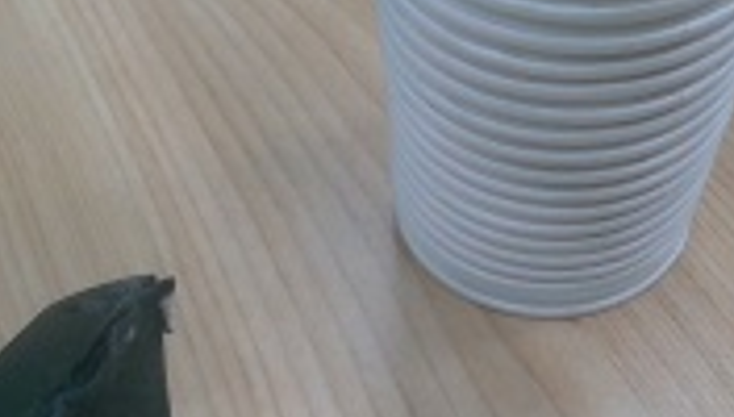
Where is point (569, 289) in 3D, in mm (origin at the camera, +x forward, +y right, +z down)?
(196, 44, 18)

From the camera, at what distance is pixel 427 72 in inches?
6.34

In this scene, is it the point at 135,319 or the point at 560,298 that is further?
the point at 560,298

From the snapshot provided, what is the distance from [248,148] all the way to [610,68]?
12.1 cm

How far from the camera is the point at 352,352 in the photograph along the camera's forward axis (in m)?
0.204

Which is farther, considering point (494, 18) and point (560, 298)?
point (560, 298)

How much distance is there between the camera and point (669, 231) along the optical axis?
19.3cm

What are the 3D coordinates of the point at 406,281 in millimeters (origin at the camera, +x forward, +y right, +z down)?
(214, 10, 17)

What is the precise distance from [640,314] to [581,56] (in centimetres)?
8.1

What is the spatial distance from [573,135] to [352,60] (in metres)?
0.114

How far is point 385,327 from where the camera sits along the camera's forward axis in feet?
0.678

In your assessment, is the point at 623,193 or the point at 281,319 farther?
the point at 281,319

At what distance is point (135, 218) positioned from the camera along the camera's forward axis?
0.763 feet

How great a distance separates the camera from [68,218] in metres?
0.235

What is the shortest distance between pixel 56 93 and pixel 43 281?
0.064 m

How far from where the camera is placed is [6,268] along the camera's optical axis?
0.743 feet

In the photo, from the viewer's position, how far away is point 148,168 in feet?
0.794

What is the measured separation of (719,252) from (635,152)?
6.4cm

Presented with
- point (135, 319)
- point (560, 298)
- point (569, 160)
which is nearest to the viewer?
point (135, 319)

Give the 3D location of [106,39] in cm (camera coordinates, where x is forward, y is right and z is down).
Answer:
(27.4, -7.6, -4.9)

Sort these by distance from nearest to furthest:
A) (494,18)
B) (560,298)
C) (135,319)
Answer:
(135,319)
(494,18)
(560,298)

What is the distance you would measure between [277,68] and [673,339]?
5.18 inches

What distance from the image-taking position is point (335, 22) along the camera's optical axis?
270 millimetres
